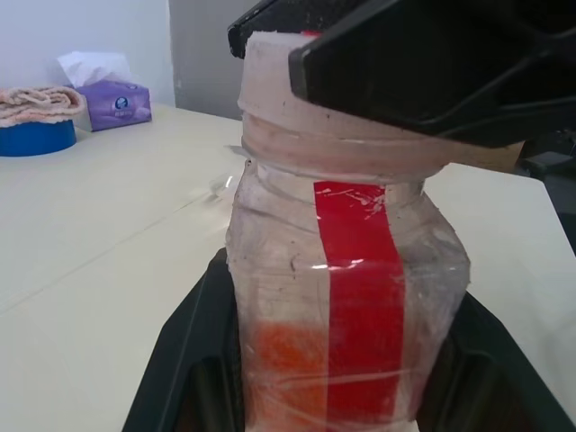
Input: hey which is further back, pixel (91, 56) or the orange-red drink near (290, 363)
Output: Pixel (91, 56) is further away.
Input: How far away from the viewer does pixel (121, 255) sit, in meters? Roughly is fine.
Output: Roughly 0.31 meters.
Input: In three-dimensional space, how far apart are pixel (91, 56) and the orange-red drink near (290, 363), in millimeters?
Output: 728 millimeters
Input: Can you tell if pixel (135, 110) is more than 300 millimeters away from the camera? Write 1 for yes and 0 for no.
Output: 1
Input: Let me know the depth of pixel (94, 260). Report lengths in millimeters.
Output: The camera is 304 millimeters from pixel (94, 260).
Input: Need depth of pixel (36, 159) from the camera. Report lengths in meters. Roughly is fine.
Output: 0.49 meters or so.
